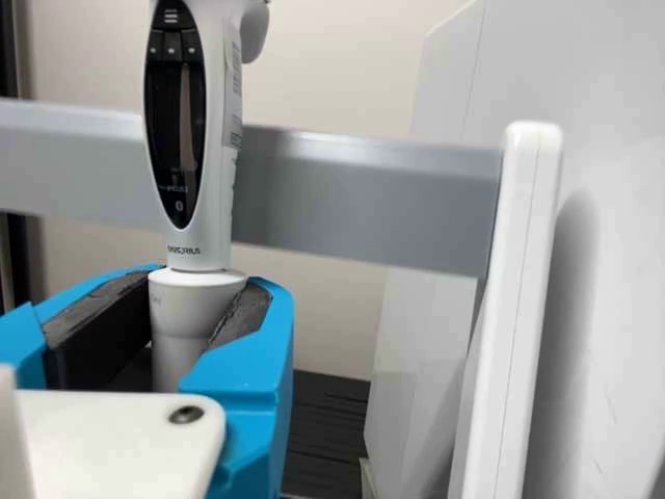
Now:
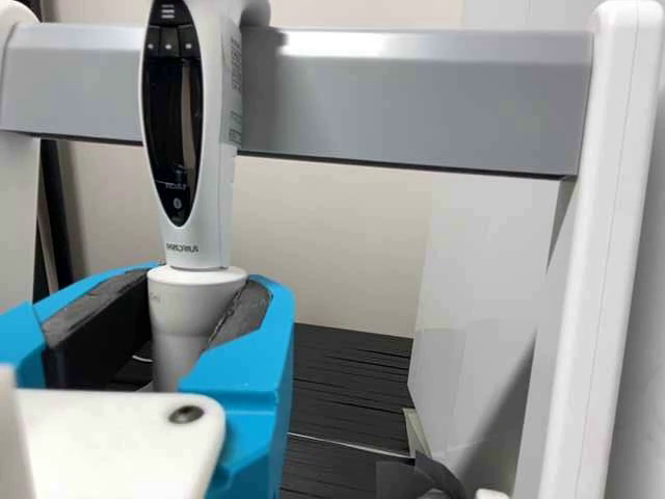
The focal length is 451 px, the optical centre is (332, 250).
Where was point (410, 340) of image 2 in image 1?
[368, 384]
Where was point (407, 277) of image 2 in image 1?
[372, 319]
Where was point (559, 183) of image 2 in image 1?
[477, 278]
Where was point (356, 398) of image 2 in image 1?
[315, 447]
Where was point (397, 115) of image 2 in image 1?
[333, 213]
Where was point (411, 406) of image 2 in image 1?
[366, 455]
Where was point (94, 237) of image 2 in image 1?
[56, 272]
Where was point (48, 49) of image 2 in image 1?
[9, 129]
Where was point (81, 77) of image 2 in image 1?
[39, 158]
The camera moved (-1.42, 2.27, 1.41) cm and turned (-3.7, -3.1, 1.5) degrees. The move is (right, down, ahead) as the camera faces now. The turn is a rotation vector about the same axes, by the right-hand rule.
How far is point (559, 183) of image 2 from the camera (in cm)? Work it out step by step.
Same point in image 1: (477, 278)
Lens distortion: small
Corrected for the turn = (477, 278) rotated by (3.7, 3.1, -1.5) degrees = (504, 245)
Shift in y = 245 - 183 = 62 px
Pixels from centre = 245 - 250 = -5 px
Depth = (focal length * move down - pixels from centre * move ahead) / shift = (451 * 2.27 - (-5) * 1.41) / 62 = (1023.77 - (-7.05)) / 62 = 1030.82 / 62 = 16.6 cm
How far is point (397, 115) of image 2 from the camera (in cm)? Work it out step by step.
Same point in image 1: (333, 213)
Lens distortion: small
Corrected for the turn = (333, 213) rotated by (3.7, 3.1, -1.5) degrees = (356, 183)
Shift in y = 183 - 115 = 68 px
Pixels from centre = 183 - 250 = -67 px
Depth = (focal length * move down - pixels from centre * move ahead) / shift = (451 * 2.27 - (-67) * 1.41) / 68 = (1023.77 - (-94.47)) / 68 = 1118.24 / 68 = 16.4 cm
